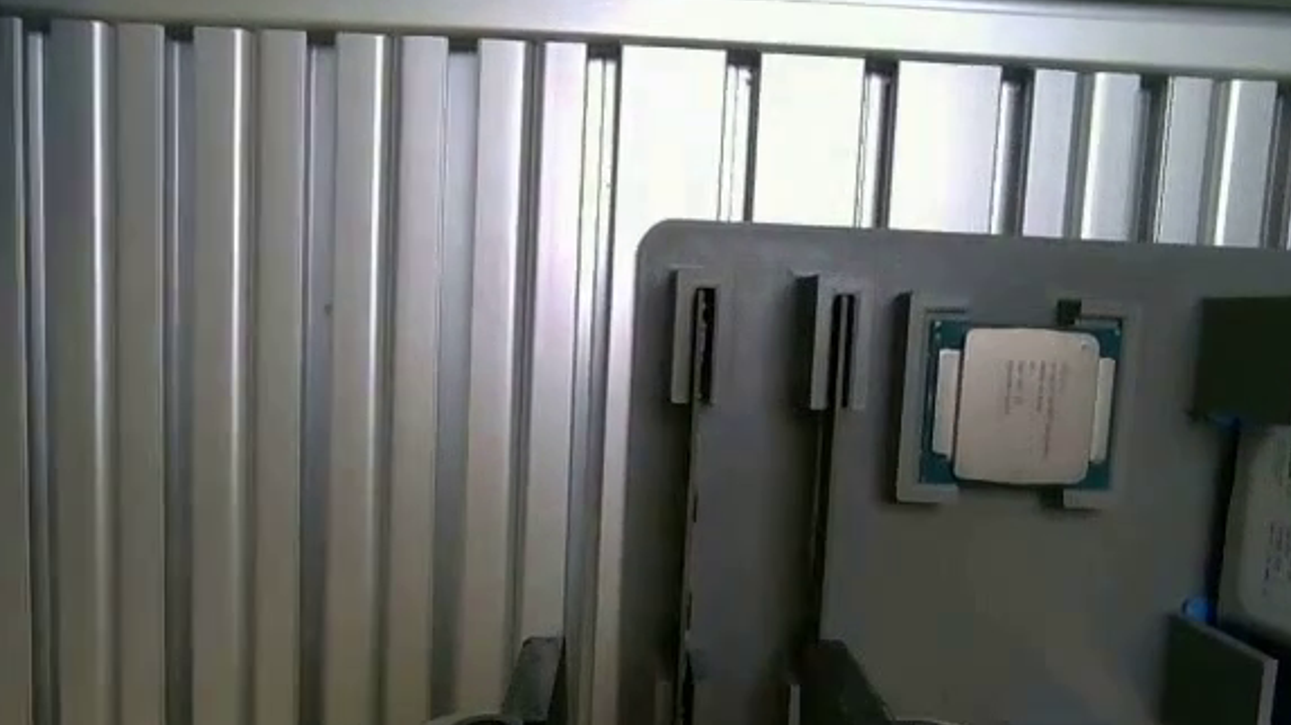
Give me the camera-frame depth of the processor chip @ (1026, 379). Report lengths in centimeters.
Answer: approximately 23.8 cm
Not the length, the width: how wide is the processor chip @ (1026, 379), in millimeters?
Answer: approximately 37 mm
